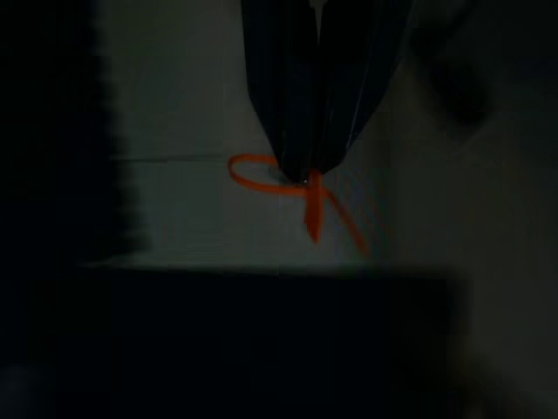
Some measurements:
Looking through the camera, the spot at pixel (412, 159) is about 86.2 cm away.
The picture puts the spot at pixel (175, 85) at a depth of 86.1 cm.
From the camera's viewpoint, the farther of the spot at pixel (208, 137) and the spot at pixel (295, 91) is the spot at pixel (208, 137).
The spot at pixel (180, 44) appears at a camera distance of 86.3 cm.
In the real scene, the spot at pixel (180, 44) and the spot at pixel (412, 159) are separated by 63.4 cm, point to point.
